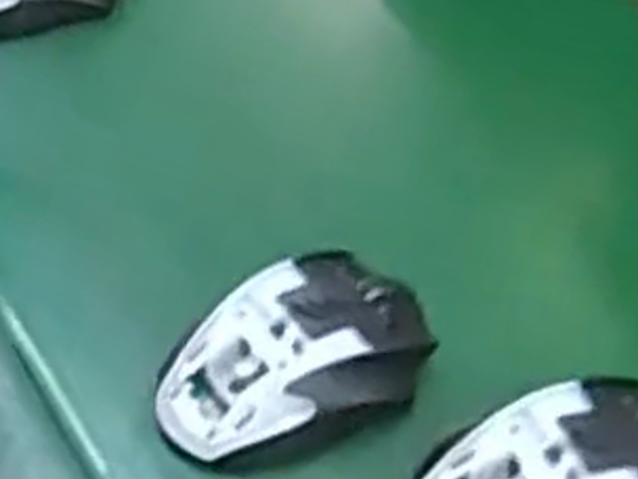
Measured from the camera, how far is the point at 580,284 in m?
0.674

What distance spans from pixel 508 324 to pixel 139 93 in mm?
218

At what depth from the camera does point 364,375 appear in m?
0.535

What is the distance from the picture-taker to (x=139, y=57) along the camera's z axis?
0.697m

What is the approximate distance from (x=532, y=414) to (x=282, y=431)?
9.3 centimetres

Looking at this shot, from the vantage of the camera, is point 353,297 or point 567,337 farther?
point 567,337

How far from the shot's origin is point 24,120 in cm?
66.3

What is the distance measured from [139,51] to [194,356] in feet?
0.745

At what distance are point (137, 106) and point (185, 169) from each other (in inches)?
1.85

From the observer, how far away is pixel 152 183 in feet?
2.142

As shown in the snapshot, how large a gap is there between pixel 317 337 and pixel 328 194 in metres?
0.145

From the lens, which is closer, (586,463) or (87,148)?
(586,463)

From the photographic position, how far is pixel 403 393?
545mm

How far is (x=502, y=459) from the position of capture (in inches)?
20.00

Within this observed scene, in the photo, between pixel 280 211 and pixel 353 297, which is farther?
pixel 280 211

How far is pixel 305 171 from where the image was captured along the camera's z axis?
0.665 meters

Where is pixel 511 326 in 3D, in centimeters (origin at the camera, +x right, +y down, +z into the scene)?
(8.8, 4.0, 63.6)

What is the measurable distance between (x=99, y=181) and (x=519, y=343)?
213 millimetres

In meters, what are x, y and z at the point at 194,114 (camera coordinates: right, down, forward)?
(-0.064, -0.064, 0.683)

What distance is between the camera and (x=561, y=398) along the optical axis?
1.711 ft

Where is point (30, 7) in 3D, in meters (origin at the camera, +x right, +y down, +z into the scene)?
(-0.148, -0.119, 0.677)
